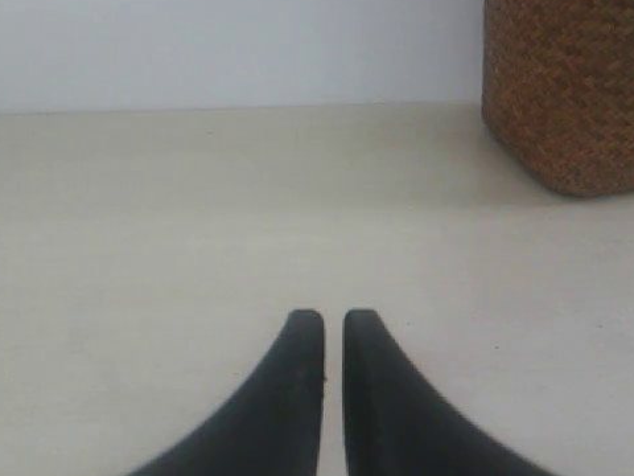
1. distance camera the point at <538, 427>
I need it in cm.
33.3 cm
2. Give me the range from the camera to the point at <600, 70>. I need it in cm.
43.2 cm
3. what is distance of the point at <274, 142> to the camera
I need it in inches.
23.5 in
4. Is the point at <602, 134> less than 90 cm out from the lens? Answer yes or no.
Yes
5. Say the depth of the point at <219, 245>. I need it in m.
0.471 m
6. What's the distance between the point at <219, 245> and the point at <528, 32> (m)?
0.268 m
